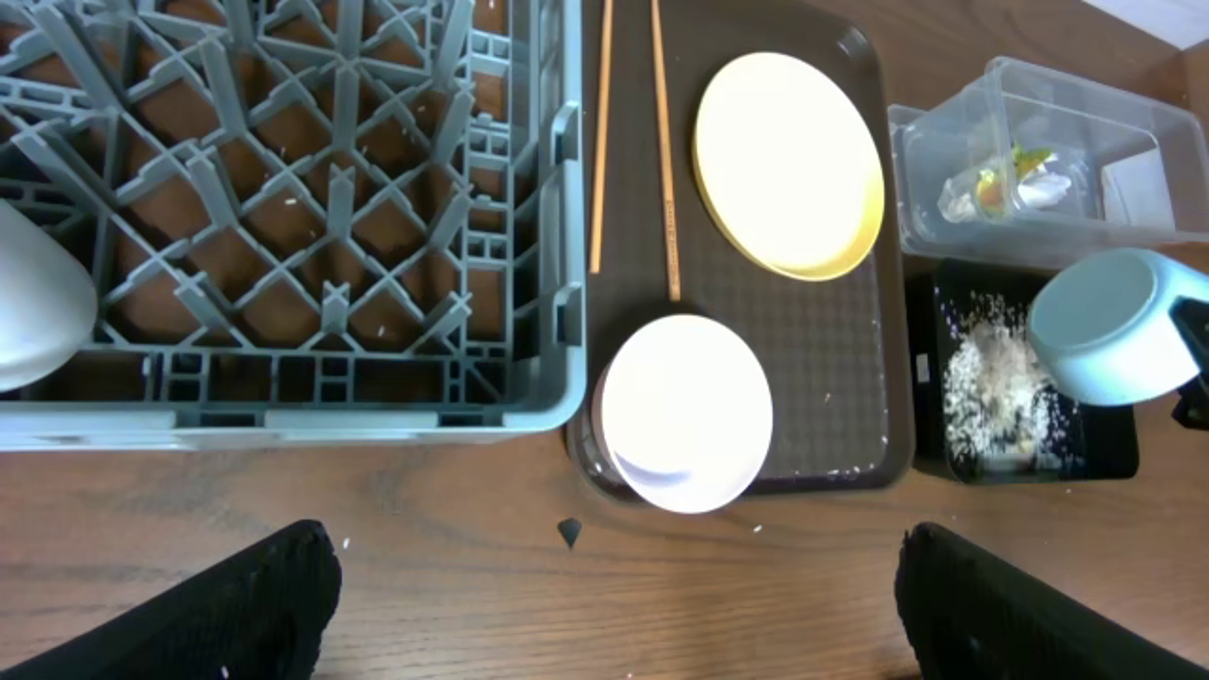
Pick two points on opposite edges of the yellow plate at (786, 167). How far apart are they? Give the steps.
Actual size ≈ 18.5 cm
Edge pixels: (750, 56), (824, 278)
Size in the image = sqrt((824 - 750)^2 + (278 - 56)^2) = 234 px
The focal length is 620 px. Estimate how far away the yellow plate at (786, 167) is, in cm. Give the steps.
Distance = focal length * actual size / size in the image = 620 * 18.5 / 234 = 49.0 cm
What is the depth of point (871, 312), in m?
0.516
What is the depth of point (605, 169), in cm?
42.7
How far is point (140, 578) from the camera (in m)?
0.291
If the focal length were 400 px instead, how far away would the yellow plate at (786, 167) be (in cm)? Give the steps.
Distance = focal length * actual size / size in the image = 400 * 18.5 / 234 = 31.6 cm
